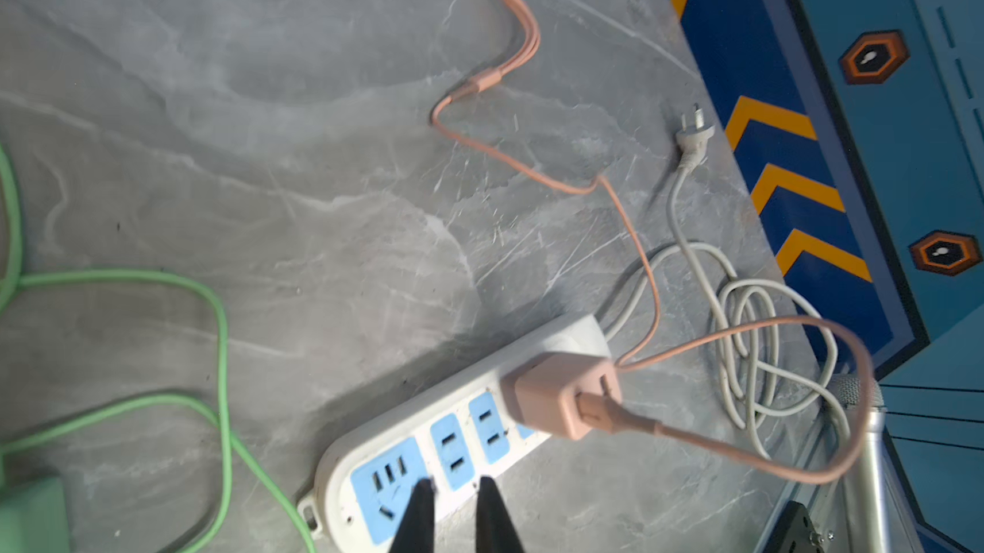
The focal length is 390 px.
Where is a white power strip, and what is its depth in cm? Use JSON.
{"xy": [452, 437], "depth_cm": 20.1}
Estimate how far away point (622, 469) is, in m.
0.291
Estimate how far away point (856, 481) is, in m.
0.411
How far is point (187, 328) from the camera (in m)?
0.178
